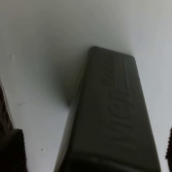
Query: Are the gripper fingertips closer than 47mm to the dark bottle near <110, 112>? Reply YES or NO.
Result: YES.
